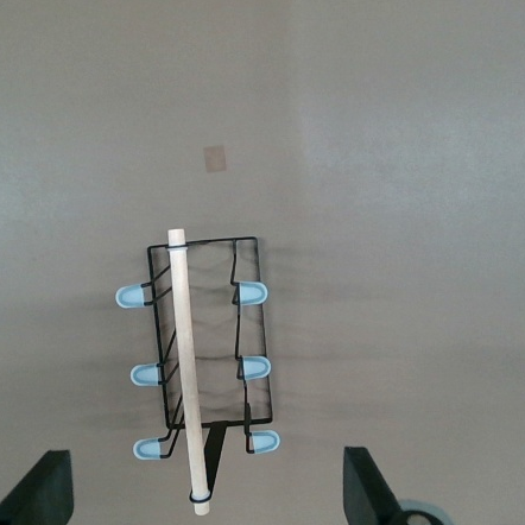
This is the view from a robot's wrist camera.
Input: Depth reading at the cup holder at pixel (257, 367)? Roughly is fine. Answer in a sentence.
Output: The distance between the lens and the cup holder at pixel (257, 367) is 0.41 metres.
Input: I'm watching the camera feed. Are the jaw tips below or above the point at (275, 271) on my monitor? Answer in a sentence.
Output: In the image, the jaw tips are below the point at (275, 271).
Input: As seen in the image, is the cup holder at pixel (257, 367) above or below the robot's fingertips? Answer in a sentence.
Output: In the image, the cup holder at pixel (257, 367) is above the robot's fingertips.
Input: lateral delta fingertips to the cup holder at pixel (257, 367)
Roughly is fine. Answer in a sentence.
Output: The lateral move that lines the hand up with the cup holder at pixel (257, 367) is 0.03 metres to the right.
